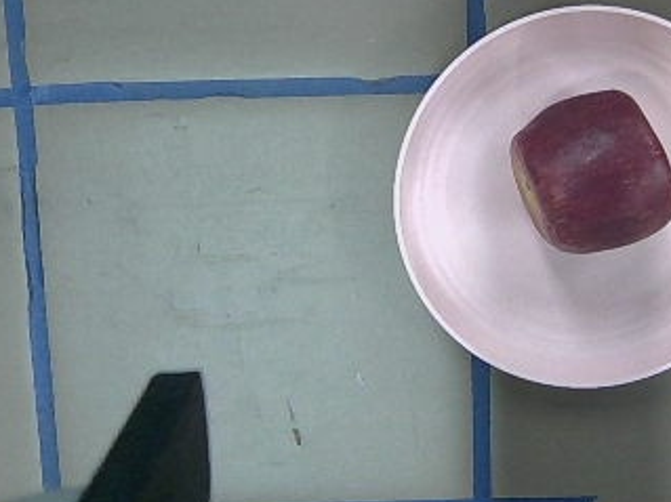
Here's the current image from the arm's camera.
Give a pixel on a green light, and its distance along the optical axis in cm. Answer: I can't tell, because I don't see any green light.
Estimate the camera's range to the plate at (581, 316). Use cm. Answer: Approx. 52 cm.
